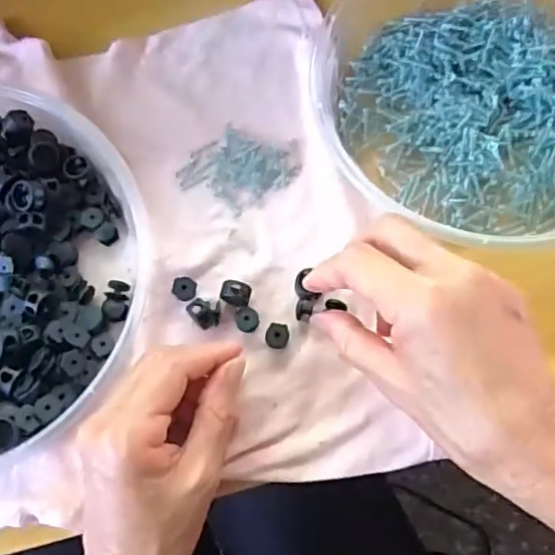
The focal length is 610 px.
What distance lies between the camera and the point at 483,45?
391 millimetres

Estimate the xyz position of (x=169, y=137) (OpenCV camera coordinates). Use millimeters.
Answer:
(-69, -88, 387)

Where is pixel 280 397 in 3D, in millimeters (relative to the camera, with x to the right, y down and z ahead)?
(1, 67, 333)

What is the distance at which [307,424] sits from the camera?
32.7cm

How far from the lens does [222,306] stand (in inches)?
13.62

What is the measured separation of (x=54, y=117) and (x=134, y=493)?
0.231 m

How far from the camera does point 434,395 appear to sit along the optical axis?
0.829 feet

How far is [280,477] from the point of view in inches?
12.48

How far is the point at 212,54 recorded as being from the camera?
0.410 m

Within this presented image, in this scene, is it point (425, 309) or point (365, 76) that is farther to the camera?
point (365, 76)

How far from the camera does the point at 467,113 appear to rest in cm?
37.4

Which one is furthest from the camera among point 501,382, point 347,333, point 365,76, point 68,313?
point 365,76

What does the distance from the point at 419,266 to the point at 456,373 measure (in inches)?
2.01

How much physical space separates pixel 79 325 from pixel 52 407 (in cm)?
4.8

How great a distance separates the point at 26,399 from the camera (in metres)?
0.307

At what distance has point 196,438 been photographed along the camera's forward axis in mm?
284

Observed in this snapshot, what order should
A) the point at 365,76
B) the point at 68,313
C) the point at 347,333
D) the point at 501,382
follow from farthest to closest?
the point at 365,76 > the point at 68,313 > the point at 347,333 > the point at 501,382

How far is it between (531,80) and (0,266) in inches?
13.16

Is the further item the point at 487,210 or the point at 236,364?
the point at 487,210

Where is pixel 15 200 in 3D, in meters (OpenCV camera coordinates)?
(-0.149, -0.044, 0.342)

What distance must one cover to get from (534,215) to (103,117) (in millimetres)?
270

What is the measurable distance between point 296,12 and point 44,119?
0.180 meters

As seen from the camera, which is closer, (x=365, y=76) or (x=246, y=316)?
(x=246, y=316)
